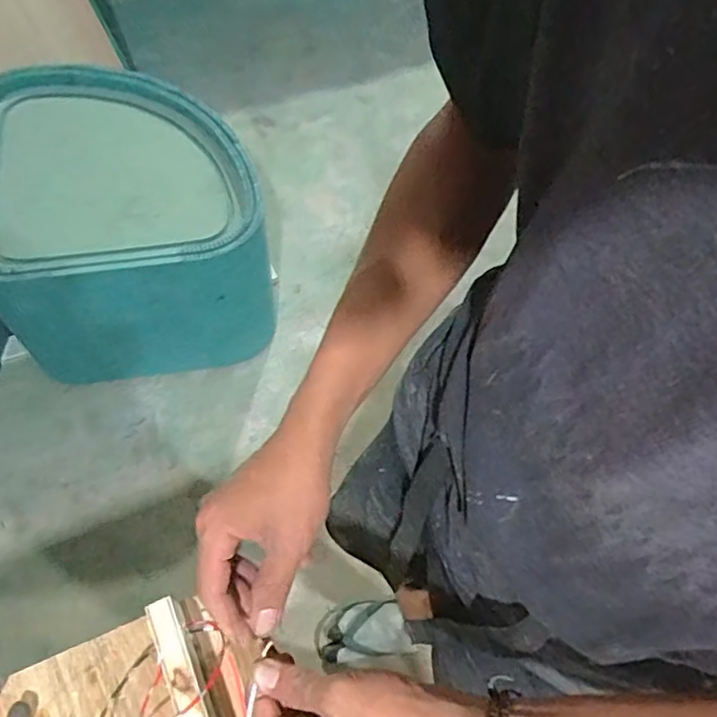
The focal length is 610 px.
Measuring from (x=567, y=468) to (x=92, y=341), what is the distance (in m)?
1.249

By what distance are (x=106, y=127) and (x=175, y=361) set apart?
587mm

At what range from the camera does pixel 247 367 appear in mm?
1578

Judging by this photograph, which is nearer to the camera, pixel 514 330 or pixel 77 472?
pixel 514 330

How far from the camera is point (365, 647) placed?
120.8 centimetres

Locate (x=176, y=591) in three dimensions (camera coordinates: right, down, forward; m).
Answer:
(-0.387, 0.494, 1.248)

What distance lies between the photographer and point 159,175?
1457 millimetres

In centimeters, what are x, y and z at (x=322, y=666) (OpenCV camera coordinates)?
(-7.3, 62.6, 120.2)

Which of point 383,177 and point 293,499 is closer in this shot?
point 293,499

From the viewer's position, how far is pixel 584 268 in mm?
274

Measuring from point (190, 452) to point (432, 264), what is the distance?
118.2cm

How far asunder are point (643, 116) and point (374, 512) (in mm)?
468

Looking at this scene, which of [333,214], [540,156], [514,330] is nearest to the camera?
[540,156]

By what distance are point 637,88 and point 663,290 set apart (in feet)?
0.242

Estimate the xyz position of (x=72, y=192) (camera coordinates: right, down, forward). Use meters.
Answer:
(-0.674, -0.390, 1.421)

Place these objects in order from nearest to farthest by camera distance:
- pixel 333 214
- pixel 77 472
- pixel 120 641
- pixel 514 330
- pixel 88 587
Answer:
pixel 514 330
pixel 120 641
pixel 88 587
pixel 77 472
pixel 333 214

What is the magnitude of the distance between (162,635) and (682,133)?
1.310ft

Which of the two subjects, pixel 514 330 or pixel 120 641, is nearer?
pixel 514 330

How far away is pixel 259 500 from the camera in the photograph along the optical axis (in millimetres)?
365

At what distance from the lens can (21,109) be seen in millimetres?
1430

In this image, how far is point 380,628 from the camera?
121.9cm

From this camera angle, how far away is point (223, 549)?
0.361 metres

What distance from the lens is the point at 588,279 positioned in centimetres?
27.6
